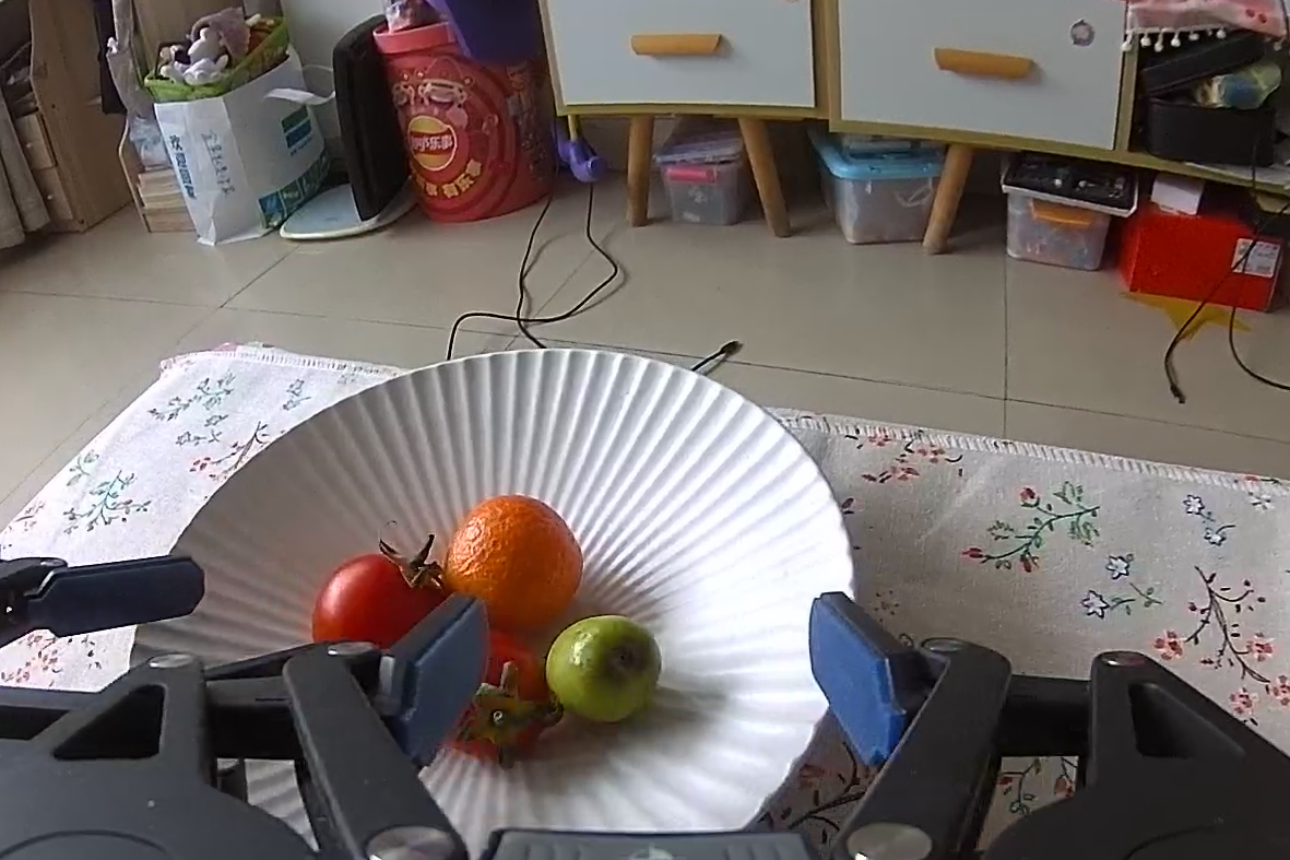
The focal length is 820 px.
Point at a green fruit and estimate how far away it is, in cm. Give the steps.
Position in the image: (603, 668)
Endpoints: (544, 674), (661, 665)
Size in the image = √((661 − 544)² + (674 − 665)²) = 117 px
Actual size ≈ 2.8 cm
Depth = focal length × actual size ÷ size in the image = 820 × 2.8 ÷ 117 = 19.6 cm
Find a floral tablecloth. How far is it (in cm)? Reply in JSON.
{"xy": [1202, 586], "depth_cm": 21.7}
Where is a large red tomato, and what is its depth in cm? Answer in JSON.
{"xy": [371, 599], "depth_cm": 20.4}
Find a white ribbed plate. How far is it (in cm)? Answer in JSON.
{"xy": [655, 433], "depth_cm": 26.0}
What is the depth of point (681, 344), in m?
0.951
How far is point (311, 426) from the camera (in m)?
0.270
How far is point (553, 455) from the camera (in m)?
0.269
